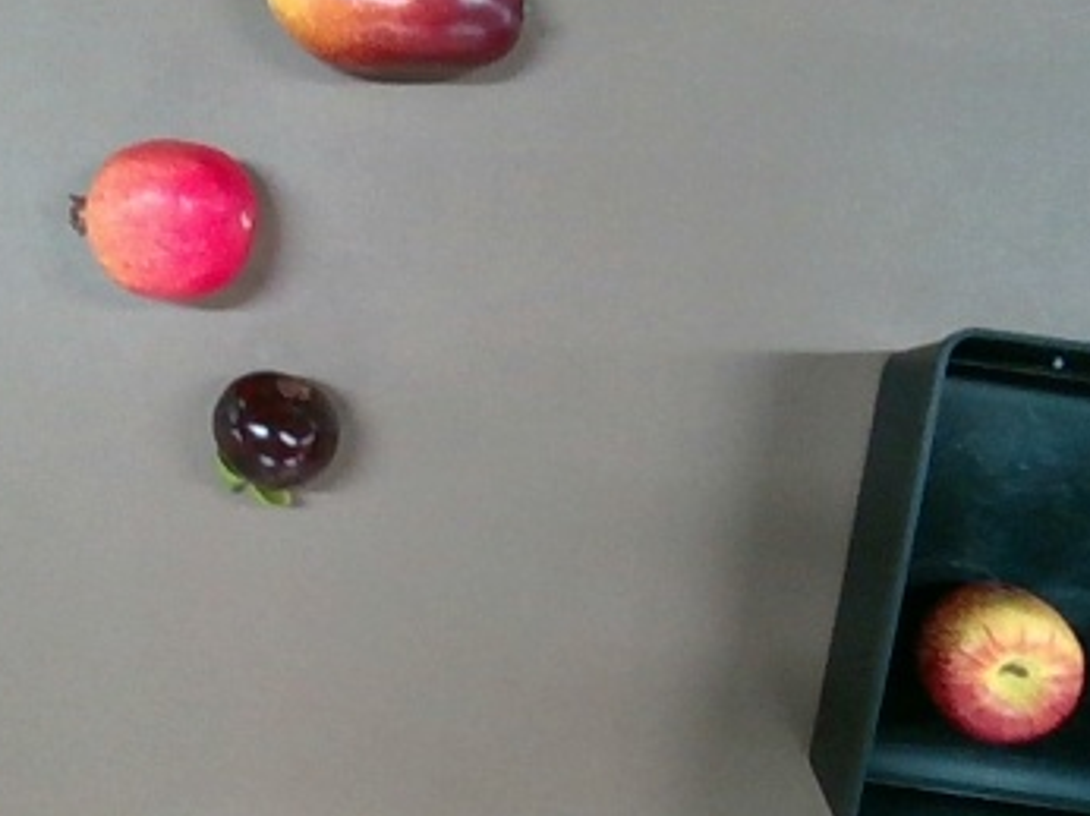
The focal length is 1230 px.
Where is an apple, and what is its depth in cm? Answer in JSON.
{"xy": [997, 650], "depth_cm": 55.9}
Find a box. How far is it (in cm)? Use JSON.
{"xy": [1025, 461], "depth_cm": 60.9}
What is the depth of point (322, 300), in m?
0.621
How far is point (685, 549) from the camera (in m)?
0.629
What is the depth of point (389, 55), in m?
0.560
